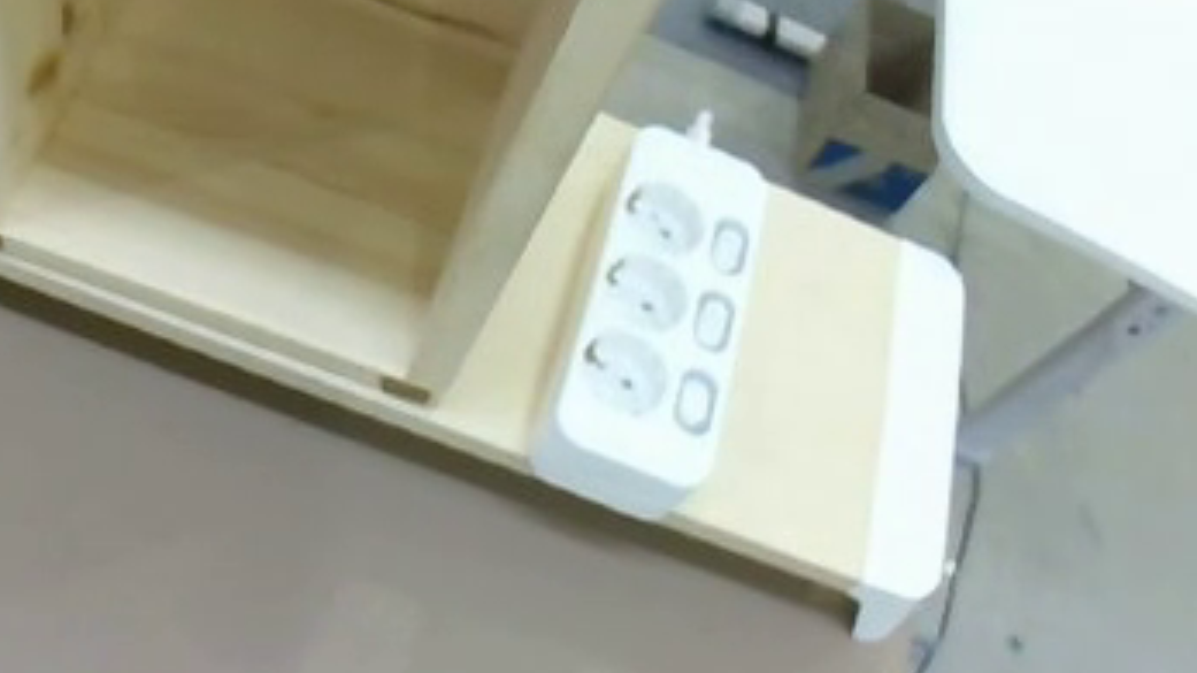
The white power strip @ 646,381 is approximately 6.9 cm in width.
